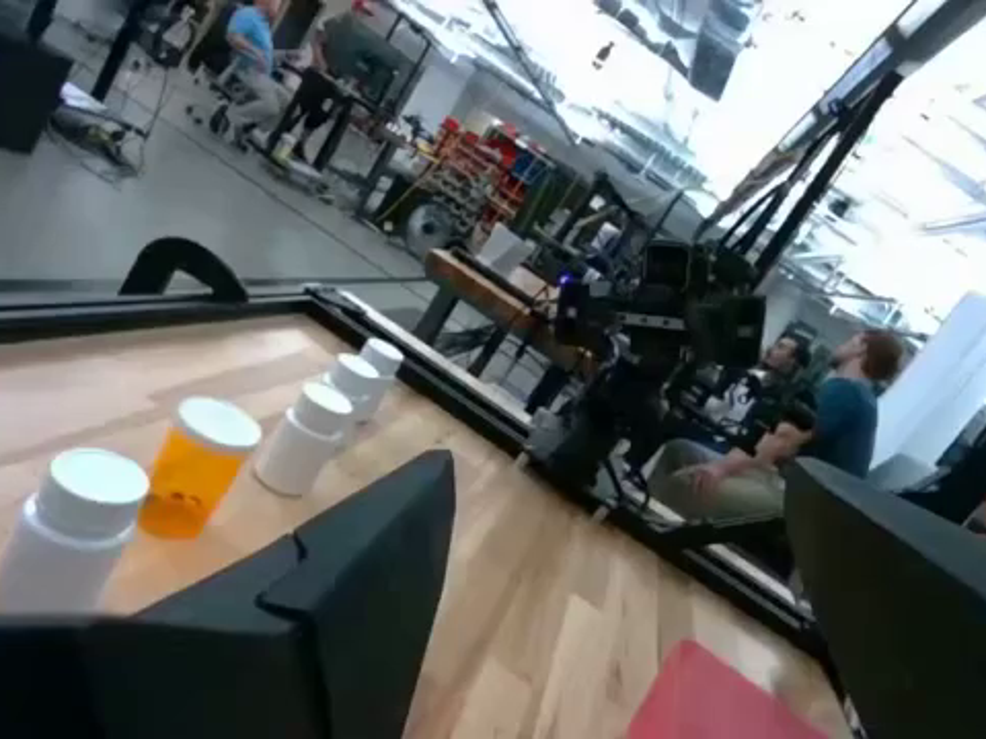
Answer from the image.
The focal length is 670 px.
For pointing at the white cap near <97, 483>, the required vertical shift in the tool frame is down.
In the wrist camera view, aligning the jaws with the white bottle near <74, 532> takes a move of 20 centimeters to the left and 9 centimeters down.
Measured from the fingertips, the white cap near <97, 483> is 25 centimeters away.
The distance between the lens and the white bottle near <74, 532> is 25 centimeters.
